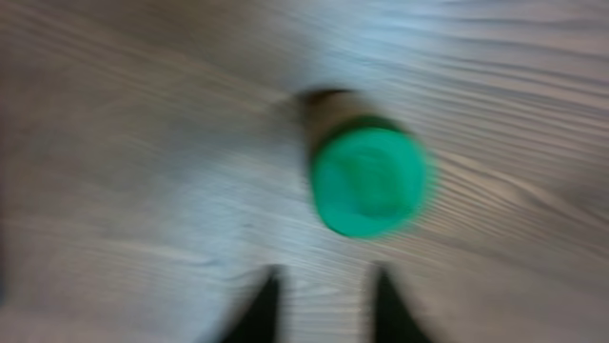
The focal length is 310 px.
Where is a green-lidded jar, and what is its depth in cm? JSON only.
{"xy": [371, 170], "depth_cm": 14.9}
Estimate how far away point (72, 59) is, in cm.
20.1
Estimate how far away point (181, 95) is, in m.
0.214
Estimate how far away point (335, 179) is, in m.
0.151
